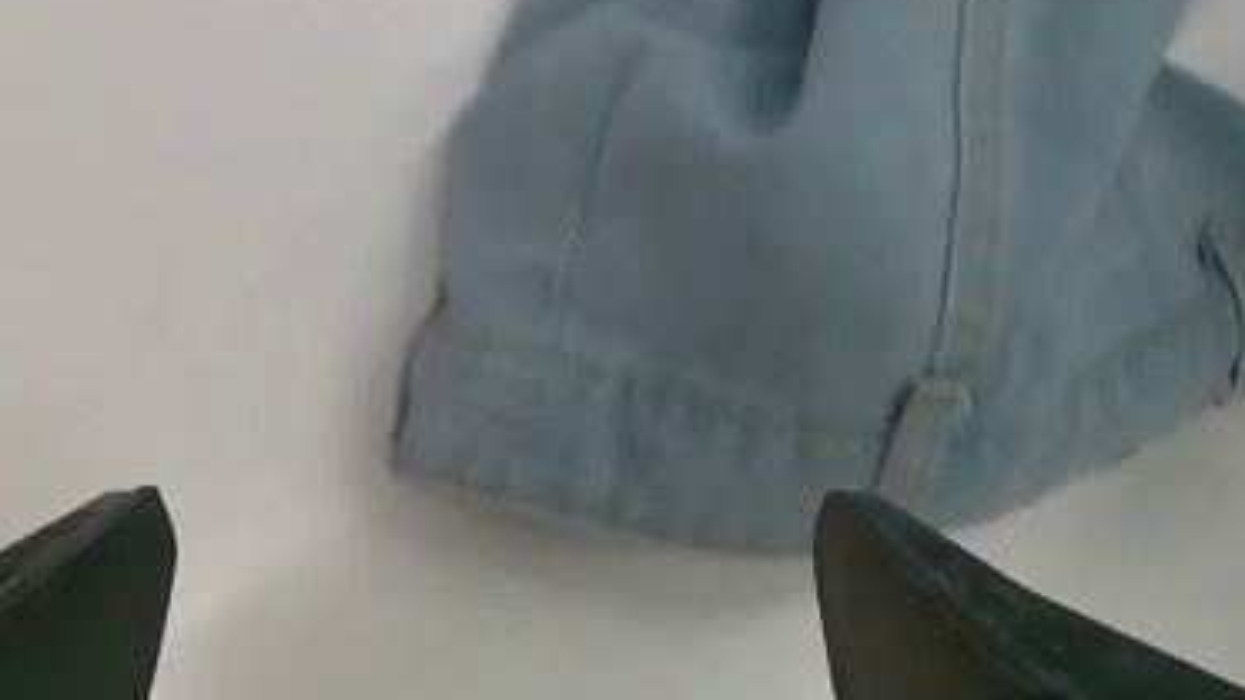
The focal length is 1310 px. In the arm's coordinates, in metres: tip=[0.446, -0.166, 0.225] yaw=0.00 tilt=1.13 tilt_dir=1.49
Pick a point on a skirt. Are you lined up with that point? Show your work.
Skirt: at (901, 185)
Spot straight below the gripper: (384, 613)
Error right in the image: about 0.117 m
Error up in the image: about 0.098 m
Image right, in the arm's axes = (cos(yaw), sin(yaw)) = (cos(0.00), sin(0.00)) = (1.000, 0.000)
Image up, in the arm's axes = (-sin(yaw), cos(yaw)) = (0.000, 1.000)
Move = error right * image right + error up * image up = 0.117 * (1.000, 0.000) + 0.098 * (0.000, 1.000) = (0.117, 0.098) m
New position = tip + move = (0.446, -0.166) + (0.117, 0.098) = (0.563, -0.068) m
Length of the move = sqrt(0.117^2 + 0.098^2) = 0.153 m
Lined up (within 0.02 m)? 0.153 >= 0.02, so no
